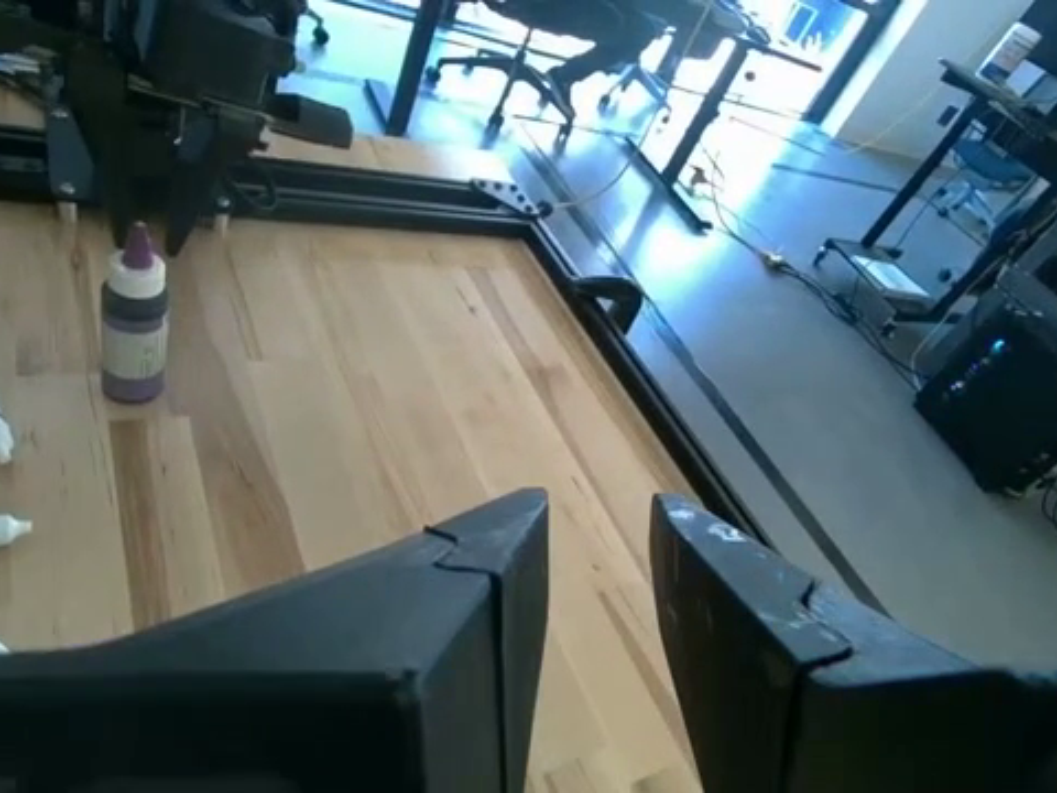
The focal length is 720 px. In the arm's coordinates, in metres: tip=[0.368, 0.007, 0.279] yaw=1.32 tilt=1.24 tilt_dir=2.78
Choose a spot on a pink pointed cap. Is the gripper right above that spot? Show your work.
Pink pointed cap: at (137, 256)
Going straight down, the gripper lands: below the image
Gap right in the image ≈ -0.173 m
Gap up in the image ≈ 0.246 m
Image right, in the arm's axes = (cos(yaw), sin(yaw)) = (cos(1.32), sin(1.32)) = (0.248, 0.969)
Image up, in the arm's axes = (-sin(yaw), cos(yaw)) = (-0.969, 0.248)
Move = gap right · image right + gap up · image up = -0.173 · (0.248, 0.969) + 0.246 · (-0.969, 0.248) = (-0.281, -0.107) m
Goal = tip + move = (0.368, 0.007) + (-0.281, -0.107) = (0.087, -0.100) m
Length of the move = √((-0.281)² + (-0.107)²) = 0.301 m
Lined up (within 0.02 m)? 0.301 ≥ 0.02, so no
